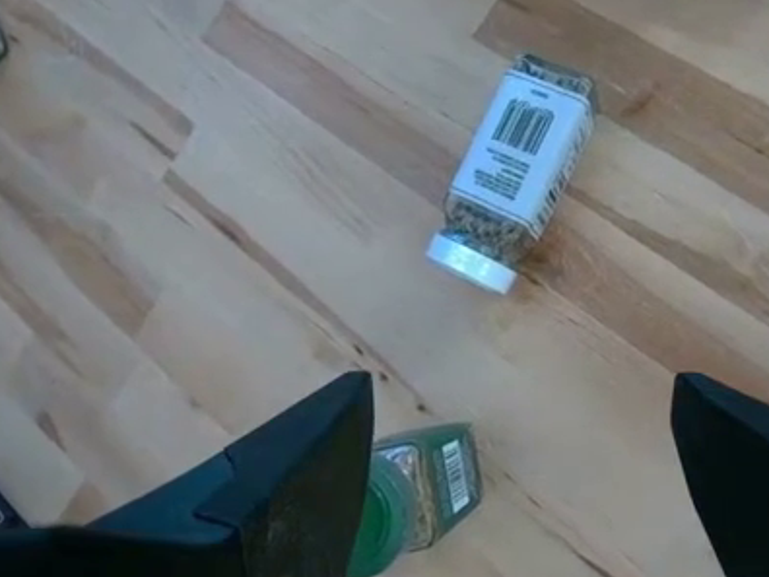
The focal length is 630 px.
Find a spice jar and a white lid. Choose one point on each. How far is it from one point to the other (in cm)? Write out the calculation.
Spice jar: pixel (531, 135), depth ≈ 28.6 cm
White lid: pixel (484, 271), depth ≈ 28.8 cm
Gap in the image plane ≈ 6.5 cm
Depth gap = 28.8 - 28.6 = 0.2 cm
Distance = sqrt(gap in the image plane^2 + depth gap^2) = sqrt(6.5^2 + 0.2^2) = 6.5 cm
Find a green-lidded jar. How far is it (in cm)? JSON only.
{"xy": [424, 490], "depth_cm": 24.5}
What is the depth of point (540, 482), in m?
0.314
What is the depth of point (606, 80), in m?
0.323
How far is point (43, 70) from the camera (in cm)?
43.2
